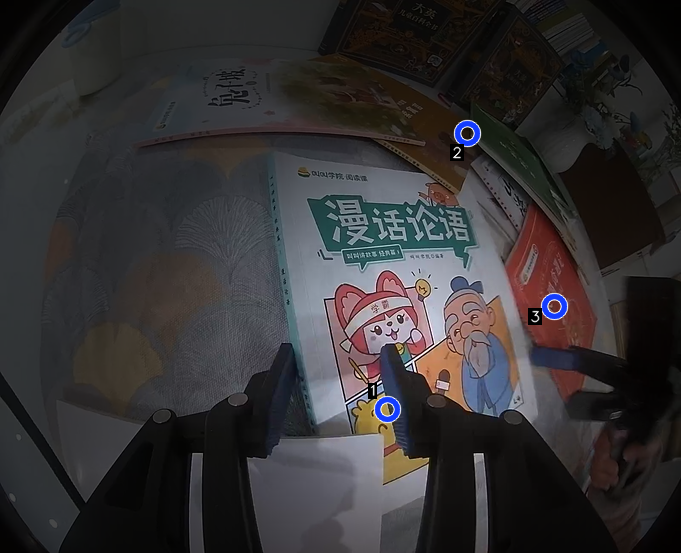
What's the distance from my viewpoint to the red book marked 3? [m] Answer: 0.196 meters
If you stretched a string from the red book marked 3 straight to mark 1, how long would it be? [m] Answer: 0.213 meters
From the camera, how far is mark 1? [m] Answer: 0.117 meters
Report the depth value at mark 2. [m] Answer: 0.239 meters
